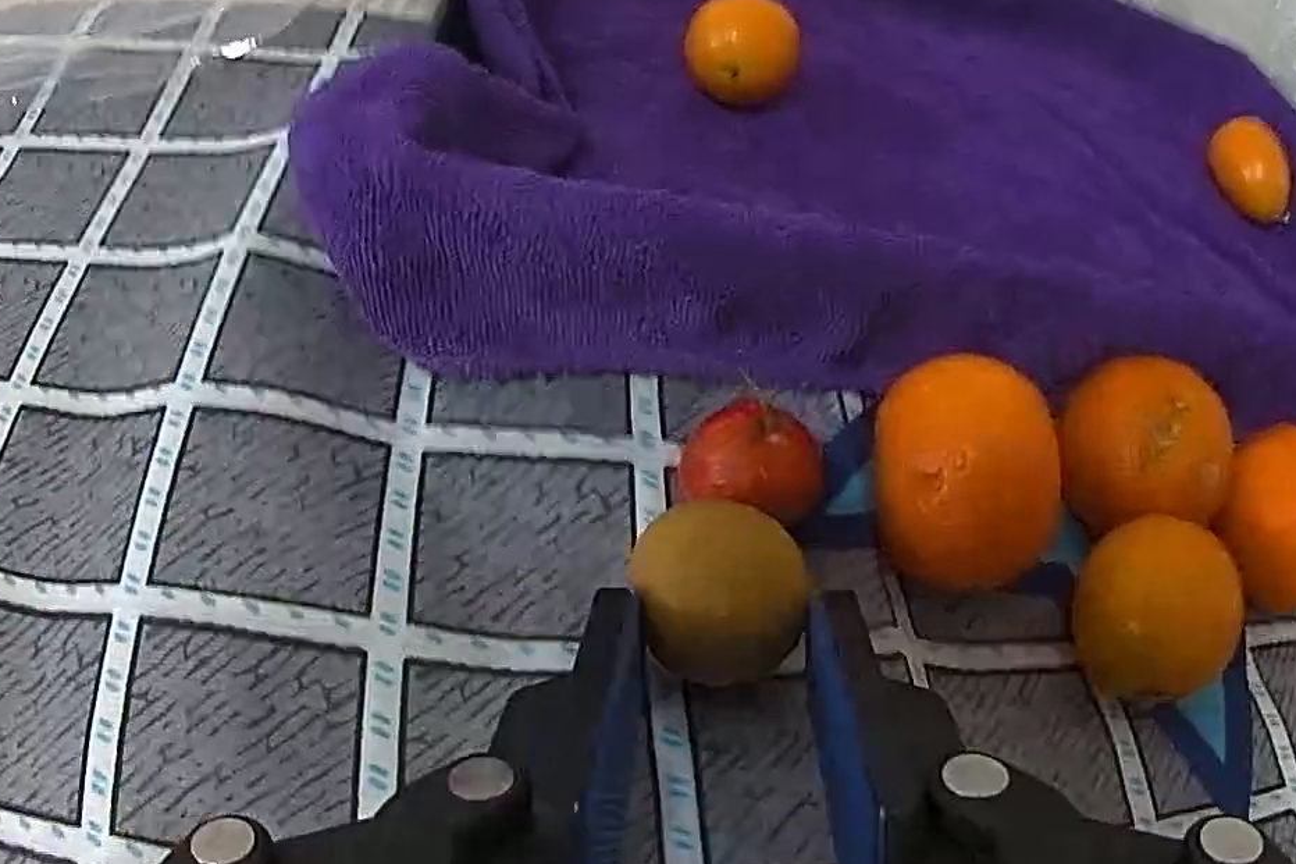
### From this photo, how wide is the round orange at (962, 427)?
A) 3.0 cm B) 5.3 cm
A

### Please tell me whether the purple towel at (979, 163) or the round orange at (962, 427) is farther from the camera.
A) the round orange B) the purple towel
B

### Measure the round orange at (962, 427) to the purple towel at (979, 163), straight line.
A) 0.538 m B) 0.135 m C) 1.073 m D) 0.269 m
B

